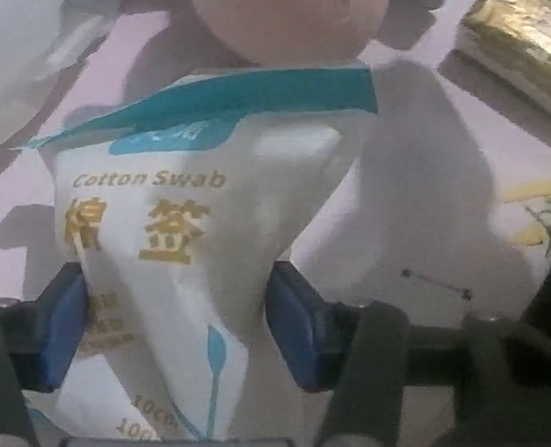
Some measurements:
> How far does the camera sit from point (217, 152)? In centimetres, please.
13.6
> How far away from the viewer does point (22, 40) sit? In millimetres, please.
200
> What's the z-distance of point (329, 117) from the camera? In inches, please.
5.5
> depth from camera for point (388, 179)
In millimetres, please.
235
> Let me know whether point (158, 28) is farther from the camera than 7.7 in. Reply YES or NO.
YES
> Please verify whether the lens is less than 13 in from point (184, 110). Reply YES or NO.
YES
